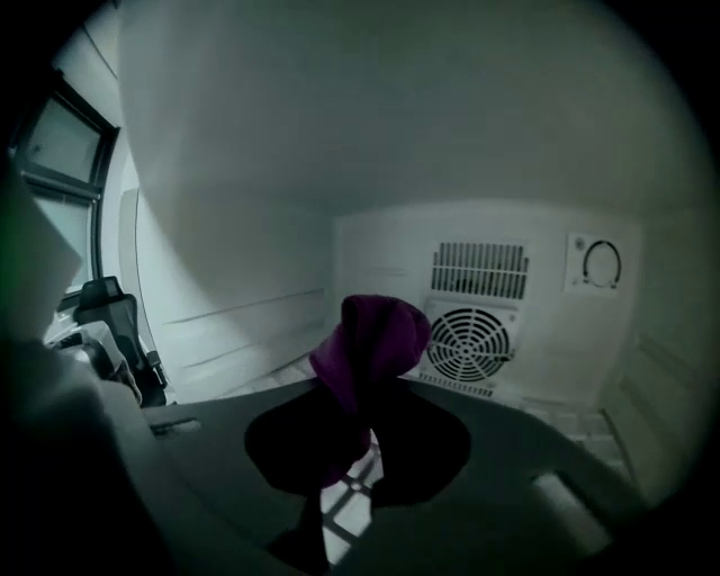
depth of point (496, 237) 12.2 centimeters
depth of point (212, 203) 10.1 centimeters
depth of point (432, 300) 16.4 centimeters
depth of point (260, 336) 15.9 centimeters
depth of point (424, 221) 15.4 centimeters
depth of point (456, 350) 15.0 centimeters
